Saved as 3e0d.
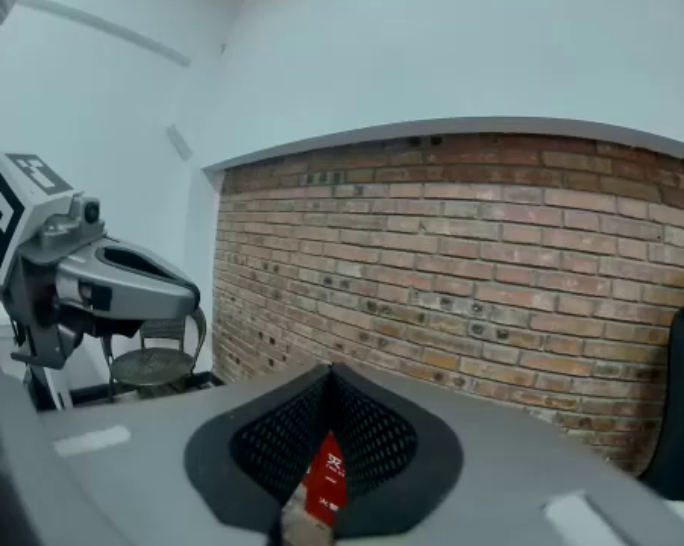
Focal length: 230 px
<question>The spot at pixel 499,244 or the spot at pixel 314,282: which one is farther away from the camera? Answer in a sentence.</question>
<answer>In this photo, of the spot at pixel 499,244 and the spot at pixel 314,282, the more distant one is the spot at pixel 314,282.</answer>
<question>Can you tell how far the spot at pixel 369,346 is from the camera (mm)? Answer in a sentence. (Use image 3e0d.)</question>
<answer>The spot at pixel 369,346 appears at a camera distance of 826 mm.</answer>
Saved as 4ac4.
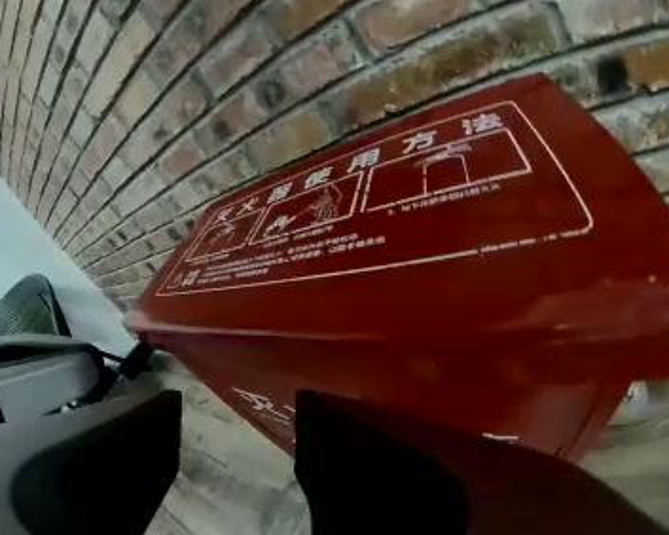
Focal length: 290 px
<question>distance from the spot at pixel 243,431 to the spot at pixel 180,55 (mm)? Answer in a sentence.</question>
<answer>The distance separating the spot at pixel 243,431 and the spot at pixel 180,55 is roughly 829 mm.</answer>
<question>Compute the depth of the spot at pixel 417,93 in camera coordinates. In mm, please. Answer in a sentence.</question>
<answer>In camera coordinates, the spot at pixel 417,93 has a depth of 270 mm.</answer>
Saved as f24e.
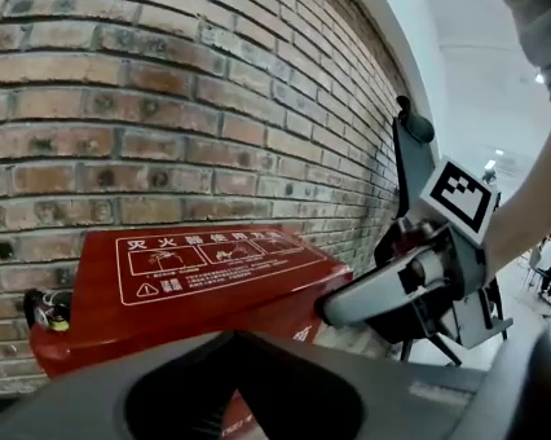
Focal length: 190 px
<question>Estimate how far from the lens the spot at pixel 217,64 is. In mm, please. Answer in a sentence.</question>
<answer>The estimated depth of the spot at pixel 217,64 from the camera is 324 mm.</answer>
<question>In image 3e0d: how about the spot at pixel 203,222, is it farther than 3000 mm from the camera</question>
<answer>no</answer>
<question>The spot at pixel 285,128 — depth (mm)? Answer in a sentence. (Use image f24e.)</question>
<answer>Looking through the camera, the spot at pixel 285,128 is about 492 mm away.</answer>
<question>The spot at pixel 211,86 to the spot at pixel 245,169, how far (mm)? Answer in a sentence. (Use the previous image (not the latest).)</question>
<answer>The spot at pixel 245,169 lies at a distance from the spot at pixel 211,86 of about 123 mm.</answer>
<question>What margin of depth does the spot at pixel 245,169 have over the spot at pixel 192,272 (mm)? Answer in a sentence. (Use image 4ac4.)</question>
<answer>Taking the spot at pixel 192,272 as the reference, the spot at pixel 245,169 is farther away by 157 mm.</answer>
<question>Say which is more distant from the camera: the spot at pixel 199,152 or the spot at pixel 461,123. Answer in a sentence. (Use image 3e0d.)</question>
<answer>Seen from the camera, of the spot at pixel 199,152 and the spot at pixel 461,123 the further one is the spot at pixel 199,152.</answer>
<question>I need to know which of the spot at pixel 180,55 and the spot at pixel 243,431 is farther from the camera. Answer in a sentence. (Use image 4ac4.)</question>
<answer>From the camera's viewpoint, the farther of the spot at pixel 180,55 and the spot at pixel 243,431 is the spot at pixel 243,431.</answer>
